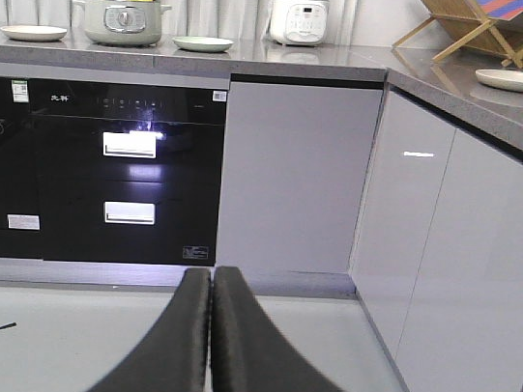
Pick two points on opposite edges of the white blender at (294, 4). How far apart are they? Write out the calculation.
Physical span ≈ 20.2 cm
Edge pixels: (273, 3), (328, 6)
Span in the image = √((328 − 273)² + (6 − 3)²) = 55 px
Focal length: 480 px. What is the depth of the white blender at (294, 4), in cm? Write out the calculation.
Depth = focal length × physical span ÷ span in the image = 480 × 20.2 ÷ 55 = 176.3 cm
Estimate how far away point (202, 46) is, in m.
1.478
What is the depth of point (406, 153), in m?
1.272
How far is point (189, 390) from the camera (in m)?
0.068
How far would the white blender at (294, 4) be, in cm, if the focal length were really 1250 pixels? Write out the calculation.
Depth = focal length × physical span ÷ span in the image = 1250 × 20.2 ÷ 55 = 459.1 cm
